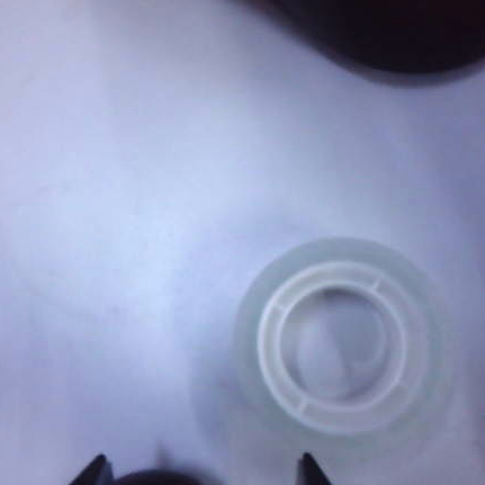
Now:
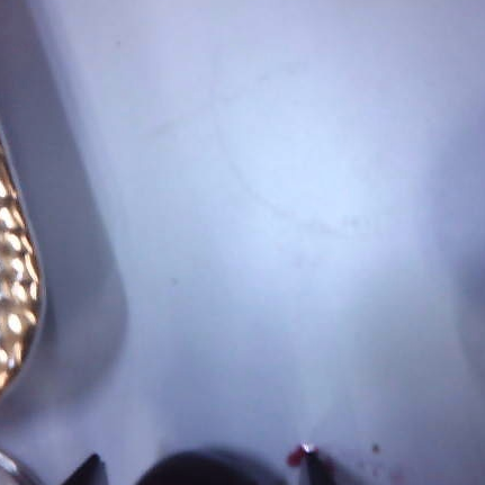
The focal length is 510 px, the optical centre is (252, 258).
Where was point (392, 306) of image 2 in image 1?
[142, 376]
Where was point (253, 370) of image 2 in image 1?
[26, 440]
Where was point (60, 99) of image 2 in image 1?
out of view
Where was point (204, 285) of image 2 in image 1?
out of view
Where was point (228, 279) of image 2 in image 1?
[6, 360]
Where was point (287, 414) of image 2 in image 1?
[55, 476]
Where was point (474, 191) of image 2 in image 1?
[200, 287]
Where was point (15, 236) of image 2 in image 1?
out of view
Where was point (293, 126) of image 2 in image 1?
[67, 231]
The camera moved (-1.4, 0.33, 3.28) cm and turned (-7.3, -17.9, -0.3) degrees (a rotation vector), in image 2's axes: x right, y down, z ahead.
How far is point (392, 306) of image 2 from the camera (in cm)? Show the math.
Same point in image 1: (142, 376)
Lens distortion: small
Corrected for the turn = (142, 376) rotated by (7.3, 17.9, 0.3) degrees = (304, 307)
Parallax in x = 304 - 392 = -88 px
Pixels from centre = 304 - 252 = 52 px
Depth = (focal length * move right - pixels from centre * move ahead) / parallax = (510 * (-1.4) - 52 * 3.28) / (-88) = (-714 - 170.56) / (-88) = -884.56 / (-88) = 10.1 cm
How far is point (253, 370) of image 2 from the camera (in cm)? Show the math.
Same point in image 1: (26, 440)
Lens distortion: small
Corrected for the turn = (26, 440) rotated by (7.3, 17.9, 0.3) degrees = (202, 357)
Parallax in x = 202 - 253 = -51 px
Pixels from centre = 202 - 252 = -50 px
Depth = (focal length * move right - pixels from centre * move ahead) / parallax = (510 * (-1.4) - (-50) * 3.28) / (-51) = (-714 - (-164)) / (-51) = -550 / (-51) = 10.8 cm
